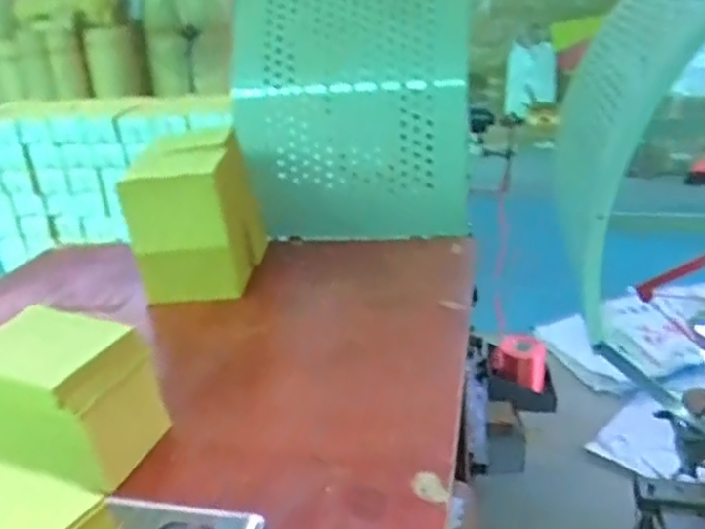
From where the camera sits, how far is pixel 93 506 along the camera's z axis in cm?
37.0

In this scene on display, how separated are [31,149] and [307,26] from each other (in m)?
1.793

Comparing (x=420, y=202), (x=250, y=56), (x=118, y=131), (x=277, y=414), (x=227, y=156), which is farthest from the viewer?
(x=118, y=131)

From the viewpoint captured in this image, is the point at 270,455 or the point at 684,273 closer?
the point at 270,455

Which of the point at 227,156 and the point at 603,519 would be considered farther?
the point at 603,519

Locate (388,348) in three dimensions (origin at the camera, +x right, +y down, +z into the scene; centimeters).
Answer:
(4.9, 11.7, 92.6)

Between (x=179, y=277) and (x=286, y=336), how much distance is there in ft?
0.790

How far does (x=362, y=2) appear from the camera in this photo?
1225 millimetres

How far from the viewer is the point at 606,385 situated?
230.4 centimetres

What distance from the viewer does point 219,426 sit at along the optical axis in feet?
2.521

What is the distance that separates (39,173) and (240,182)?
185.4cm

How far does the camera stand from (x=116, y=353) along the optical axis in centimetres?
72.0

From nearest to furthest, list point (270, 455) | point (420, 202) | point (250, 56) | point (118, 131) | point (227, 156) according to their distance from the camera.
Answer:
1. point (270, 455)
2. point (227, 156)
3. point (250, 56)
4. point (420, 202)
5. point (118, 131)

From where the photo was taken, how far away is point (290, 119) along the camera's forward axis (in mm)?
1278

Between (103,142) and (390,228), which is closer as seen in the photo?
(390,228)

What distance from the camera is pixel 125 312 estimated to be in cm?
107.8

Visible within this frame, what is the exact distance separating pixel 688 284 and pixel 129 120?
2.024m

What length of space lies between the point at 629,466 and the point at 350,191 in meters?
1.299

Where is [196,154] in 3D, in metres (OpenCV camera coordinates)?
(-0.245, -0.173, 1.051)

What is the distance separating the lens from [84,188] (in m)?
2.632

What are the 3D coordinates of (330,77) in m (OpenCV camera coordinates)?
(-0.042, -0.360, 1.288)

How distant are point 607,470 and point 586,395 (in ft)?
1.062

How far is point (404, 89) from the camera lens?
1241 mm
